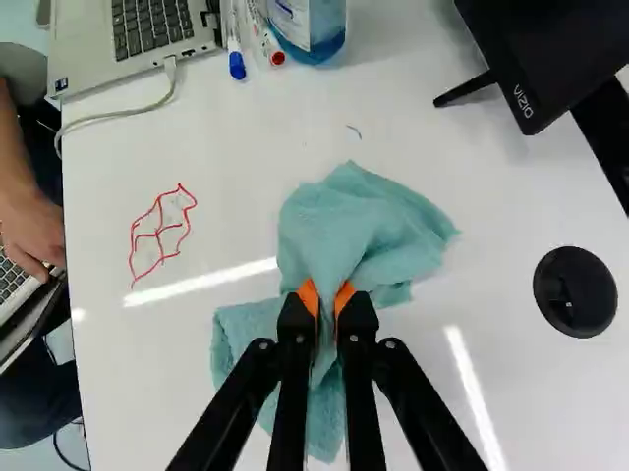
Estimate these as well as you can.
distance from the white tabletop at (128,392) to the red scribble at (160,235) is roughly 156mm
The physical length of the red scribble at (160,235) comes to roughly 101mm.
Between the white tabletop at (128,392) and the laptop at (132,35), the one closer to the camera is the white tabletop.
